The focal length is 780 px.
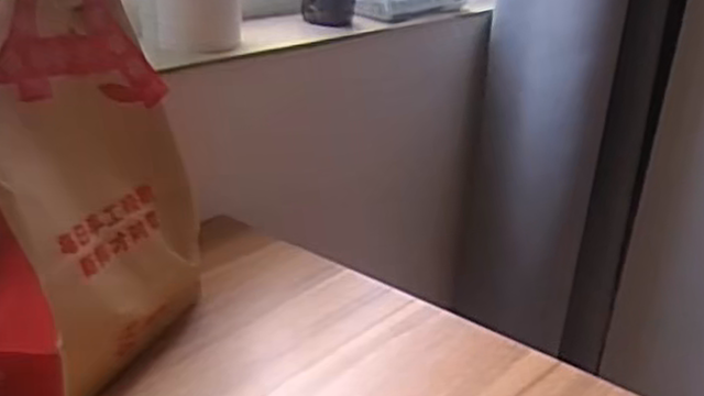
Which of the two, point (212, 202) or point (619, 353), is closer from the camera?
point (212, 202)

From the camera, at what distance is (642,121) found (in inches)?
46.21

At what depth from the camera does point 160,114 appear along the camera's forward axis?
2.024 ft

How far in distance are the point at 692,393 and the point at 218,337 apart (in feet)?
2.993

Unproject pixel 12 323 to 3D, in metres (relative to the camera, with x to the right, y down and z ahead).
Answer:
(-0.206, 0.079, 0.501)

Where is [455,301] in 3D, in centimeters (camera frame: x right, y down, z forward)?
(15.4, 15.3, 112.6)

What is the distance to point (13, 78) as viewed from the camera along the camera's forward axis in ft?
1.719

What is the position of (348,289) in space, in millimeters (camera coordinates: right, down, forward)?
(-2, 83, 697)

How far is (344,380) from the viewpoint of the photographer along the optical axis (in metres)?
0.576

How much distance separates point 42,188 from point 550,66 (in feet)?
2.287

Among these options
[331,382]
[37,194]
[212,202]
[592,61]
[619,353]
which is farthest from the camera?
[619,353]

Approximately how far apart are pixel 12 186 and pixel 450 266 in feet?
2.397

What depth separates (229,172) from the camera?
33.79 inches

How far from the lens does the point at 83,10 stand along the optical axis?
57.1cm

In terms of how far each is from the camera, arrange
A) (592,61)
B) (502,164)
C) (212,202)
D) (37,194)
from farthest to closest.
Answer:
1. (502,164)
2. (592,61)
3. (212,202)
4. (37,194)

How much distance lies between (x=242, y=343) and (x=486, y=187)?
59.3 cm

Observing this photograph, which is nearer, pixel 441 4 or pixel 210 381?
pixel 210 381

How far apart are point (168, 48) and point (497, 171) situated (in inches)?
21.05

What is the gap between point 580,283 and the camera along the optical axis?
1246 mm

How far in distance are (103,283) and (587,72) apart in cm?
69.3

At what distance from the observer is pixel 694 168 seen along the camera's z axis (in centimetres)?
116.3

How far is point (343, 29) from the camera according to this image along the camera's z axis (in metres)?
0.938

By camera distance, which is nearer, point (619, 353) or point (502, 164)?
point (502, 164)
